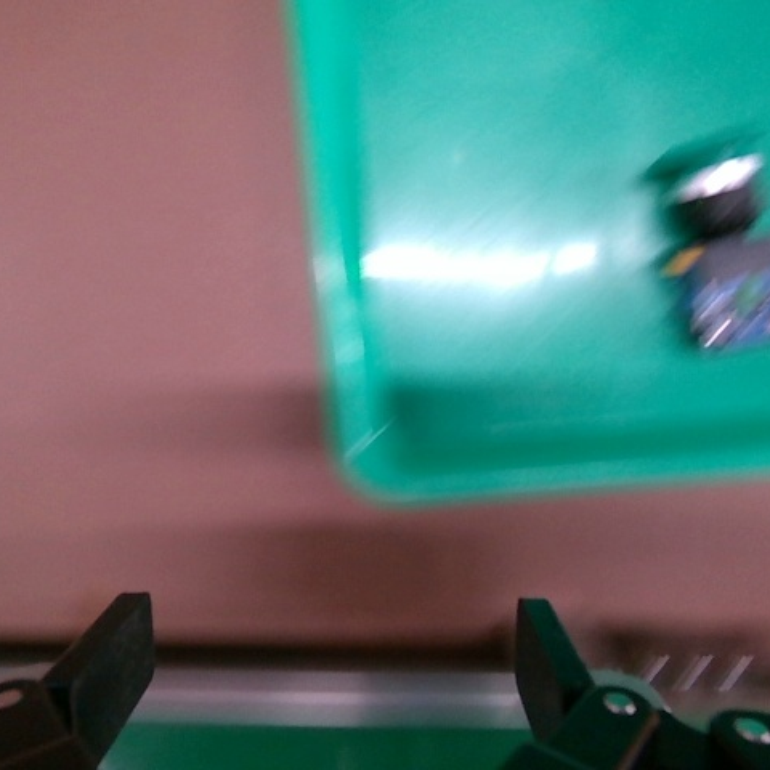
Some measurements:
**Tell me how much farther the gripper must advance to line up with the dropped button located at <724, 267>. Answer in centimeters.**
7.7 centimetres

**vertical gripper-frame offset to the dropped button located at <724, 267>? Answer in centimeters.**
Up 9.6 centimetres

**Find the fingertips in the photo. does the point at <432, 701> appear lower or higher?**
Lower

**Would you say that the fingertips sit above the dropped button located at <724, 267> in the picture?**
No

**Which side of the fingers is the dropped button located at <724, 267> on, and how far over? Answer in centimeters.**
Right 14.0 centimetres

